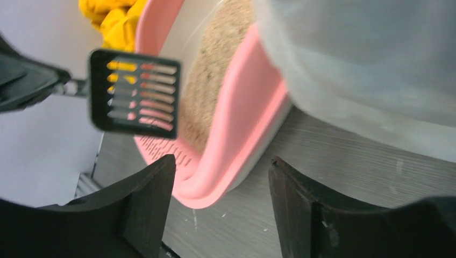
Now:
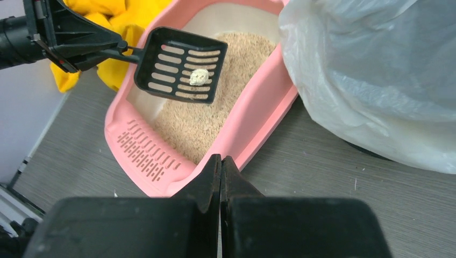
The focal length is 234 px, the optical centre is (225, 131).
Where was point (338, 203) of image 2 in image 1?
on the gripper
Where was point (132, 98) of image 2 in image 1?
hidden
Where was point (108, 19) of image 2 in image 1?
[127, 11]
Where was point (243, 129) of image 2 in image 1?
[237, 122]
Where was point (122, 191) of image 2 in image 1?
hidden
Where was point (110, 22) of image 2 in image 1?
[128, 14]
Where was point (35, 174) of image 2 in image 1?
[103, 166]
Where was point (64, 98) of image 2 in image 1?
hidden
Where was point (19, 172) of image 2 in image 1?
[95, 164]
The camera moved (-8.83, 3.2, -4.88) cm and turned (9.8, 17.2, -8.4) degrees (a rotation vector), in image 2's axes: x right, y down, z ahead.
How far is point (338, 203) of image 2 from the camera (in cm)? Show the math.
Same point in image 1: it moves with the camera, so can't triangulate
Estimated depth ≈ 3.4 cm
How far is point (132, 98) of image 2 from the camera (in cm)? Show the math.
Same point in image 1: hidden, so can't triangulate
Estimated depth ≈ 43.4 cm
